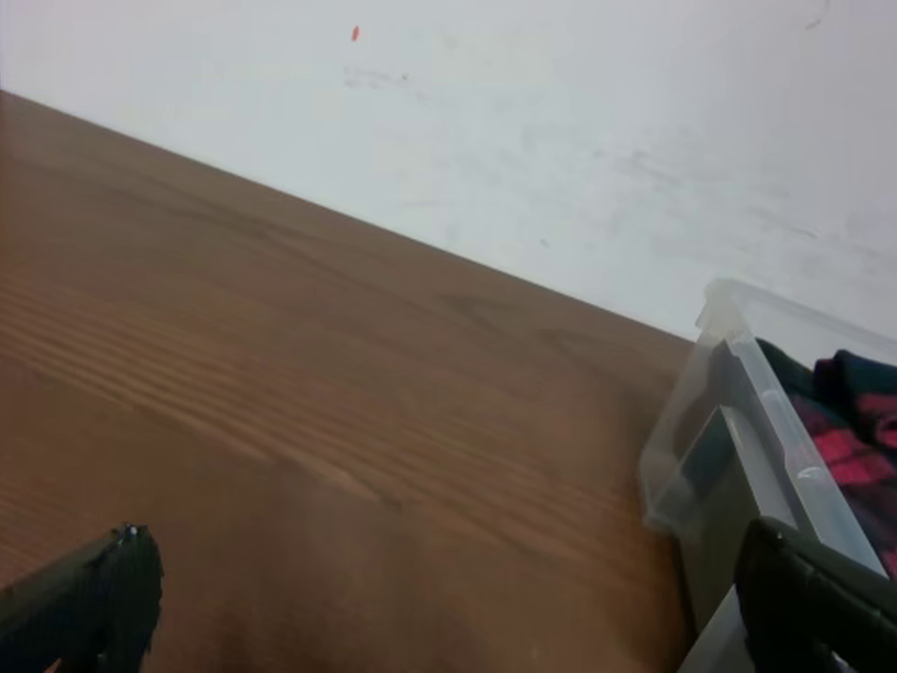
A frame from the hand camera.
**Question:** gripper pushed 0.08 m where it points... still short of the container at pixel (699, 488)?
**Answer:** Yes.

**Question:** Compared with the jaws, is the container at pixel (699, 488) on the left or the right?
**Answer:** Right.

